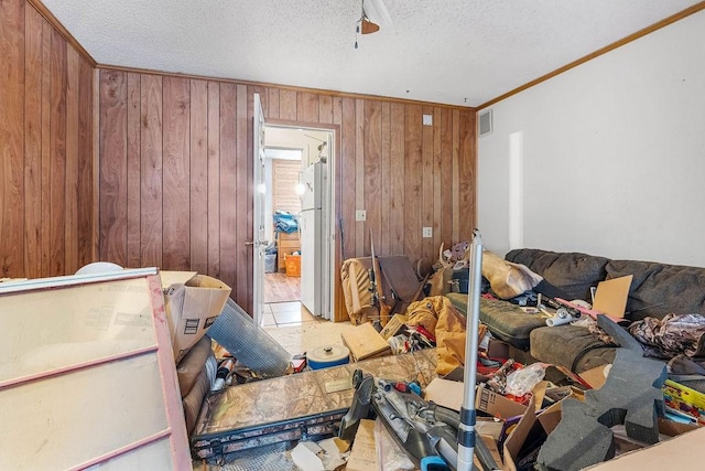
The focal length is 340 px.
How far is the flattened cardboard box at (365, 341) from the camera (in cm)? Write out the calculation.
Edges: (341, 333), (390, 350)
Actual size ≈ 35.8 cm
Apparent size = √((390 − 341)² + (350 − 333)²) = 52 px
Distance = focal length × actual size / apparent size = 340 × 35.8 / 52 = 234.1 cm
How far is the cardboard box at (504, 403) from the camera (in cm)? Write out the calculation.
Edges: (476, 392), (523, 413)
Actual size ≈ 22.1 cm
Apparent size = √((523 − 476)² + (413 − 392)²) = 51 px
Distance = focal length × actual size / apparent size = 340 × 22.1 / 51 = 147.3 cm
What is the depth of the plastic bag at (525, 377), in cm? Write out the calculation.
Edges: (504, 390), (545, 371)
Actual size ≈ 22.4 cm
Apparent size = √((545 − 504)² + (390 − 371)²) = 45 px
Distance = focal length × actual size / apparent size = 340 × 22.4 / 45 = 169.2 cm
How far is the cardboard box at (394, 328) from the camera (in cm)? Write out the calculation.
Edges: (404, 315), (383, 338)
Actual size ≈ 24.2 cm
Apparent size = √((404 − 383)² + (338 − 315)²) = 31 px
Distance = focal length × actual size / apparent size = 340 × 24.2 / 31 = 265.4 cm
